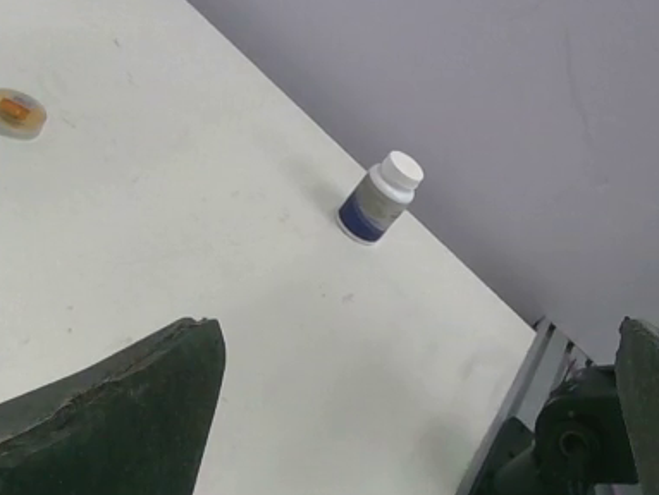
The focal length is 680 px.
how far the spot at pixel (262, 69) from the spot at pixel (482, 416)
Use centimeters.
Approximately 48.4 centimetres.
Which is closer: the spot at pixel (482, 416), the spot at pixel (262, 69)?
The spot at pixel (482, 416).
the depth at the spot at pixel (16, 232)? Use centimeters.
Approximately 45.2 centimetres.
